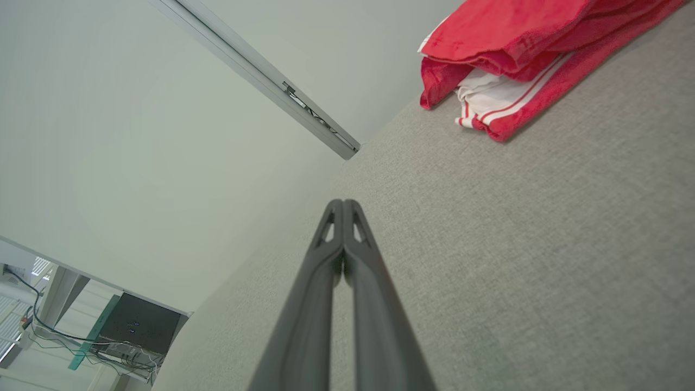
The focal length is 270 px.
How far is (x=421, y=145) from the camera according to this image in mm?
297

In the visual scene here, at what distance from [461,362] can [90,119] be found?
0.929 m

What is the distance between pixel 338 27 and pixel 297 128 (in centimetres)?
25.6

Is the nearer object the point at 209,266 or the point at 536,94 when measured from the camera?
the point at 536,94

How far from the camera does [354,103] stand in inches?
26.83

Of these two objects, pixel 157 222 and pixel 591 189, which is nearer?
pixel 591 189

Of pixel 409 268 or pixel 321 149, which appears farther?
pixel 321 149

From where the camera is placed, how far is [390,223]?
254mm

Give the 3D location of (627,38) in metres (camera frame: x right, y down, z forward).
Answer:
(0.201, -0.109, 0.180)

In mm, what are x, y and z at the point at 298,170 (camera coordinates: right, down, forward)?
(-139, -61, 778)

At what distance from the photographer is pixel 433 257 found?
19.9cm

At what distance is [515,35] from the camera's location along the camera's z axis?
0.183 metres

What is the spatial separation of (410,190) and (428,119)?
0.111 meters

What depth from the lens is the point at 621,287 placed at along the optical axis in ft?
0.389

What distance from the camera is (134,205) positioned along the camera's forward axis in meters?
0.814

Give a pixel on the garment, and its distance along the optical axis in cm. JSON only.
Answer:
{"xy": [521, 48], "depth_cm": 17.8}

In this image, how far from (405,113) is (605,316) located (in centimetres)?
32.6

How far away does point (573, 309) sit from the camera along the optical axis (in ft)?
0.417
